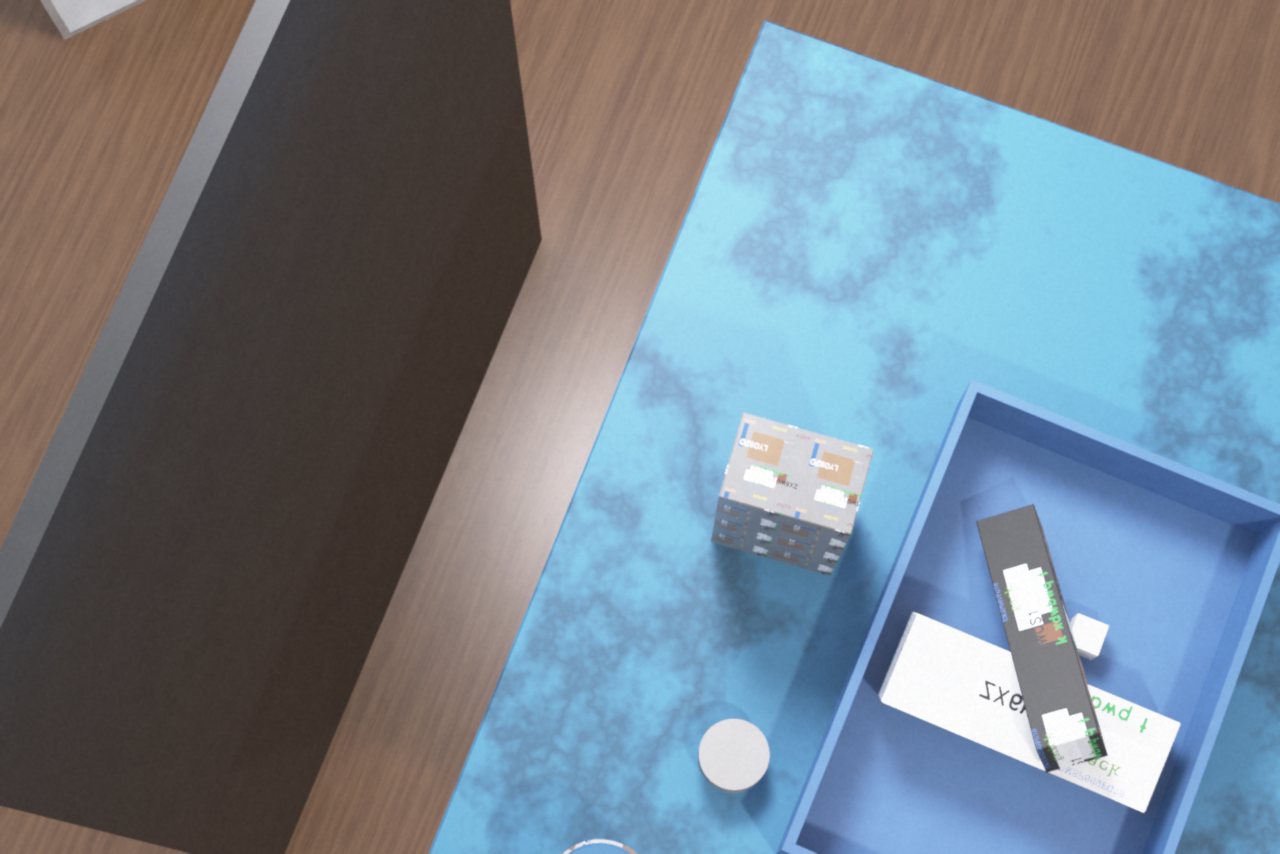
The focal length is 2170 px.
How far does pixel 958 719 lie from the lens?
1.58 m

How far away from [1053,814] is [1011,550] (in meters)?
0.20

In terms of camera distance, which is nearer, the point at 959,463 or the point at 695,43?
the point at 959,463

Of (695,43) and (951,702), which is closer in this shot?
(951,702)

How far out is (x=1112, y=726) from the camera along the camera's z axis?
5.156 feet

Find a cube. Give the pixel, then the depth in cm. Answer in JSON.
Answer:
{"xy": [1088, 635], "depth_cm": 164.1}

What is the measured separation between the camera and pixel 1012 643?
5.194 feet

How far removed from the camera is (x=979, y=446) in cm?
170.2

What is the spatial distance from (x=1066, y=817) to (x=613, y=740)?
0.35m

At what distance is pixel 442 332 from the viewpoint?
88.23 inches

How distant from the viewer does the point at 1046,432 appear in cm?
166.2

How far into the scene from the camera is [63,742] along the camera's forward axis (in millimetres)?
1476

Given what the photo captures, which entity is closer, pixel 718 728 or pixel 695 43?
pixel 718 728

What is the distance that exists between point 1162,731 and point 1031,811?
0.414 ft

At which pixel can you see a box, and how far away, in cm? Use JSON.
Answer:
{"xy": [790, 494], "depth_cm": 152.4}

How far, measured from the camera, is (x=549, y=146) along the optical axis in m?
2.66

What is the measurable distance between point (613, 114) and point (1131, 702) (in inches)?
49.17

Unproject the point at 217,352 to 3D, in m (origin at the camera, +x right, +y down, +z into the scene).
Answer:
(-0.291, -0.051, 1.493)

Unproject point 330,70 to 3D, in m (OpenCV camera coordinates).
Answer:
(-0.215, -0.248, 1.509)
